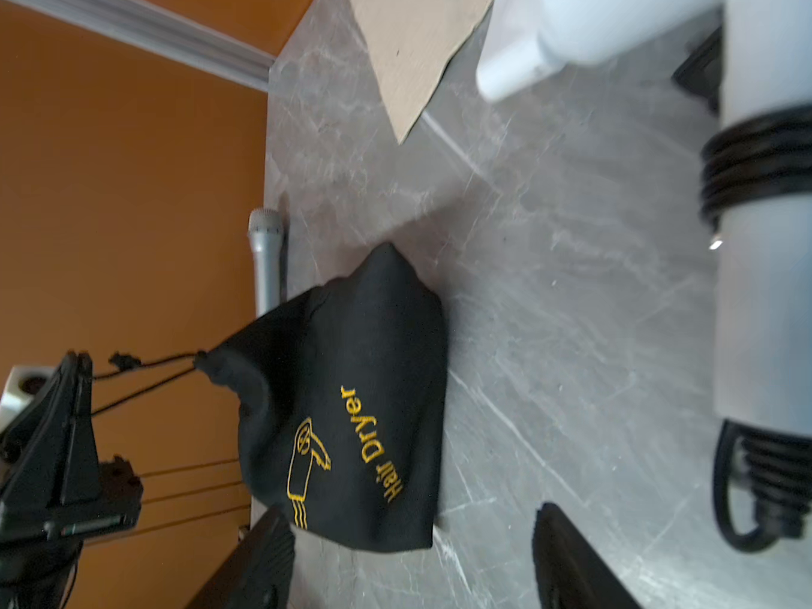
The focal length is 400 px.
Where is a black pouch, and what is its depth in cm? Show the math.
Position in the image: (334, 370)
Opposite edges: (288, 301), (431, 538)
Size in the image = √((431 - 288)² + (538 - 301)²) = 277 px
Actual size ≈ 19.3 cm
Depth = focal length × actual size / size in the image = 400 × 19.3 / 277 = 27.9 cm
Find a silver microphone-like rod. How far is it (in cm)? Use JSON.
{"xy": [266, 228], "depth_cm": 53.1}
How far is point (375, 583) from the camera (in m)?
0.339
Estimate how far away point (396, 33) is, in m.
0.351
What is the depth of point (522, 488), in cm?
22.7
